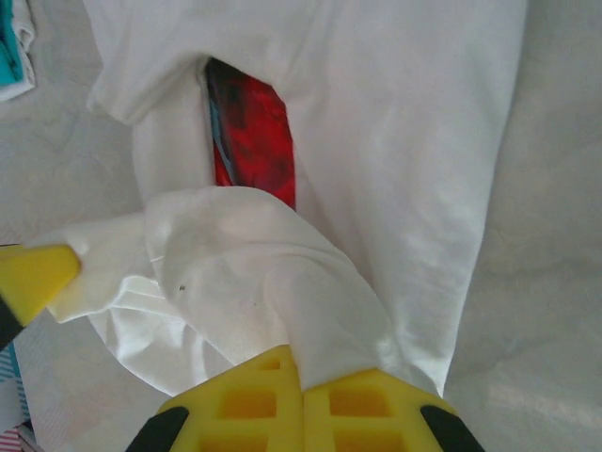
please estimate depth for the point at (578, 218)
[A] 2.5 inches
[B] 5.1 inches
[C] 10.4 inches
[D] 1.2 inches
Answer: [B] 5.1 inches
please estimate depth for the point at (304, 171)
[A] 6.9 inches
[B] 11.0 inches
Answer: [A] 6.9 inches
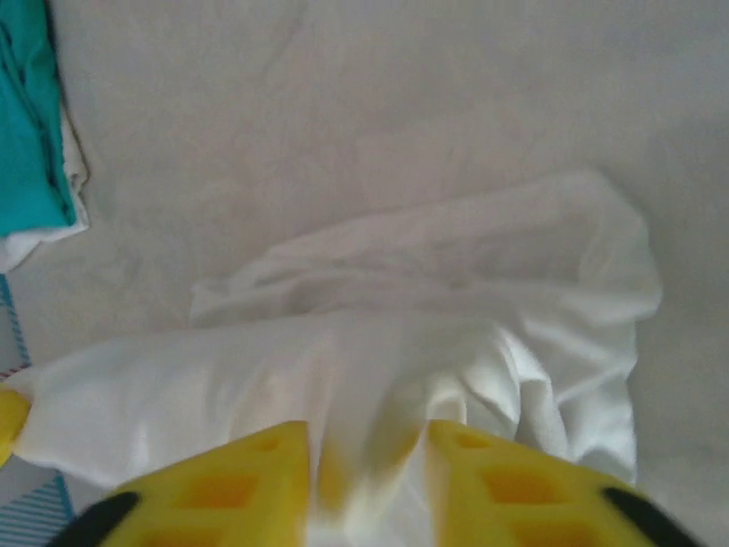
please estimate depth for the point at (587, 479)
[A] 2.6 inches
[B] 1.8 inches
Answer: [A] 2.6 inches
please estimate depth for the point at (360, 301)
[A] 8.8 inches
[B] 31.1 inches
[C] 16.6 inches
Answer: [A] 8.8 inches
